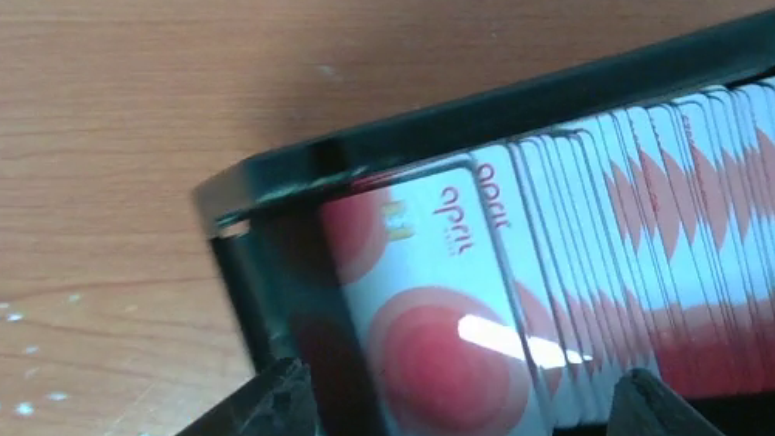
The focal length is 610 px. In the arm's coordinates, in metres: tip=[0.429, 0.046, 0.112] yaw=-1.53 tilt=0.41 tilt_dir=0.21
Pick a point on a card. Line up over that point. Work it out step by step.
Card: at (426, 296)
Going straight down, the gripper lands at: (489, 272)
Gap right in the image ≈ -0.019 m
Gap up in the image ≈ -0.007 m
Image right, in the arm's axes = (cos(yaw), sin(yaw)) = (cos(-1.53), sin(-1.53)) = (0.041, -0.999)
Image up, in the arm's axes = (-sin(yaw), cos(yaw)) = (0.999, 0.041)
Move = gap right × image right + gap up × image up = -0.019 × (0.041, -0.999) + (-0.007) × (0.999, 0.041) = (-0.008, 0.019) m
New position = tip + move = (0.429, 0.046) + (-0.008, 0.019) = (0.421, 0.065) m
Length of the move = √((-0.008)² + 0.019²) = 0.021 m
Lined up to begin with (within 0.02 m)? 0.021 ≥ 0.02, so no
